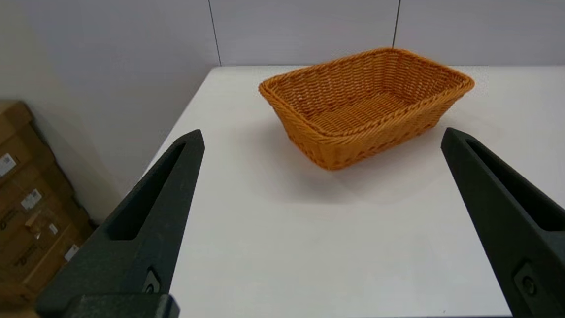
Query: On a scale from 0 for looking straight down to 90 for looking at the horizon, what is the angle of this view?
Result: 49°
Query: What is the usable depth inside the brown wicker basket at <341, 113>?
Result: 8 cm
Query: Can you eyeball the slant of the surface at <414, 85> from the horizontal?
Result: 77°
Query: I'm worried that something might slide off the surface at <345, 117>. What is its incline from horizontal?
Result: 0°
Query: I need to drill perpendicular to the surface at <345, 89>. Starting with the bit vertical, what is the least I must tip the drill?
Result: 73°
